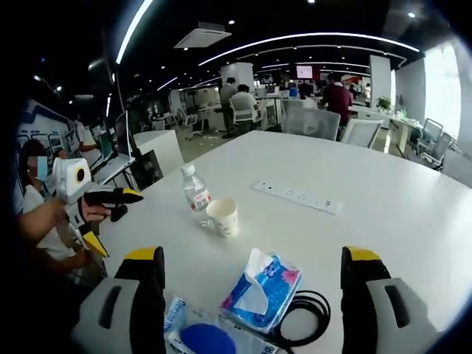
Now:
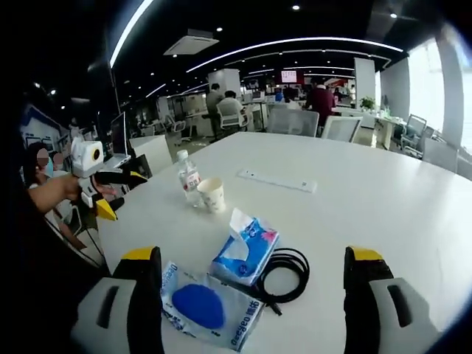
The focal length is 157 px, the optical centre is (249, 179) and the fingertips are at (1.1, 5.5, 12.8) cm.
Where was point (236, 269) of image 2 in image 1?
[252, 316]
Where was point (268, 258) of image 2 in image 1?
[287, 304]
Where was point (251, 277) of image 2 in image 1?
[269, 326]
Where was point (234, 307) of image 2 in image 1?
[248, 351]
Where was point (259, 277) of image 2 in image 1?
[277, 325]
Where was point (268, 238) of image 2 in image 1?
[289, 280]
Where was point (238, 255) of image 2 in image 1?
[256, 308]
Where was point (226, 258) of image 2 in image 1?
[242, 309]
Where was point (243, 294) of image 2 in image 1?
[258, 339]
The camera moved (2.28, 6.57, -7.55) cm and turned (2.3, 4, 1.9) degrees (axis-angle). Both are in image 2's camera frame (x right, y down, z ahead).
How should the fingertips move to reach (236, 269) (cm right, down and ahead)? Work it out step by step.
Same point in image 1: (252, 316)
Lens distortion: too large to triangulate
Estimated depth ≈ 23.5 cm
Right of the camera ≈ -2.2 cm
Down from the camera ≈ 15.2 cm
Offset = (right, down, depth) − fingertips = (-2.2, 15.2, 23.5) − (1.1, 5.5, 12.8) = (-3.3, 9.7, 10.7) cm
If I closed now, would that point be between the fingertips? no
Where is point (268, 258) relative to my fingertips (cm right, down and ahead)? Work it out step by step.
Same point in image 1: (287, 304)
Lens distortion: too large to triangulate
Estimated depth ≈ 25.9 cm
Right of the camera ≈ 3.3 cm
Down from the camera ≈ 14.4 cm
Offset = (right, down, depth) − fingertips = (3.3, 14.4, 25.9) − (1.1, 5.5, 12.8) = (2.2, 8.9, 13.1) cm
If I closed now, would that point be between the fingertips? no
